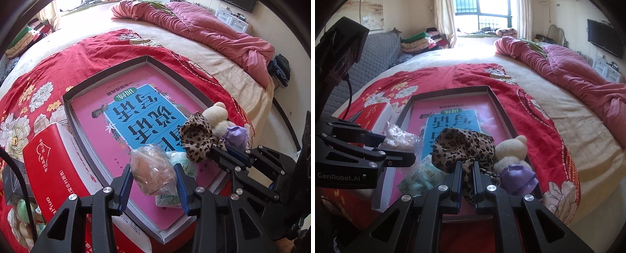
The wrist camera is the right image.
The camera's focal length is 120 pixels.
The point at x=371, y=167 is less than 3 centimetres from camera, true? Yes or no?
No
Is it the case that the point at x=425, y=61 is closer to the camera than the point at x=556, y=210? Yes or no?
No
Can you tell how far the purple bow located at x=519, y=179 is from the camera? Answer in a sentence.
The camera depth at the purple bow located at x=519, y=179 is 10.9 centimetres.
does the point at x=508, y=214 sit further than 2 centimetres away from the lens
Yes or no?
Yes
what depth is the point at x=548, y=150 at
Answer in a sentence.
The point at x=548, y=150 is at a depth of 18.2 centimetres.
